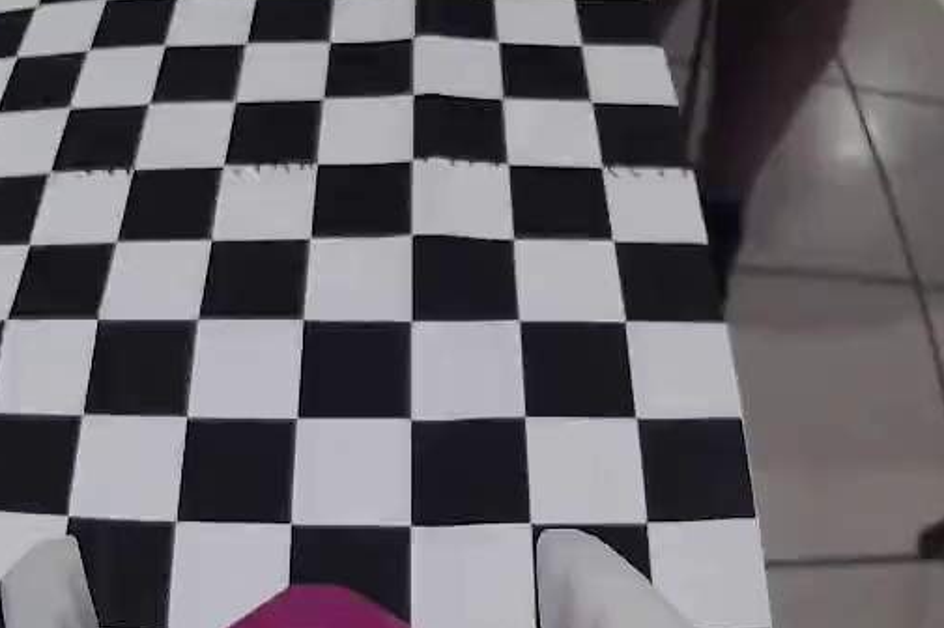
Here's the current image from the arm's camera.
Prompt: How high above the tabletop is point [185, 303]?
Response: ~0 mm

